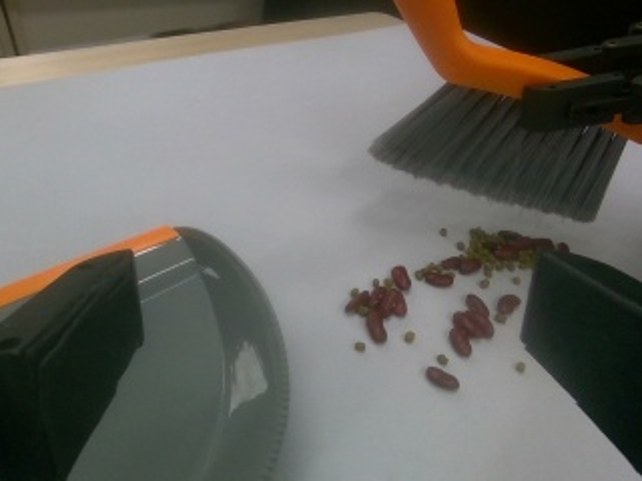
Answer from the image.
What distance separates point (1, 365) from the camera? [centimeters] 5.6 cm
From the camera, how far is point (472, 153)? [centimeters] 24.7 cm
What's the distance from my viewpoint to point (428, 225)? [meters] 0.283 m
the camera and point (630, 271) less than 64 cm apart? yes
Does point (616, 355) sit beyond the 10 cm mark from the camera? no
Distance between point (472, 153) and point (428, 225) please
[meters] 0.055 m
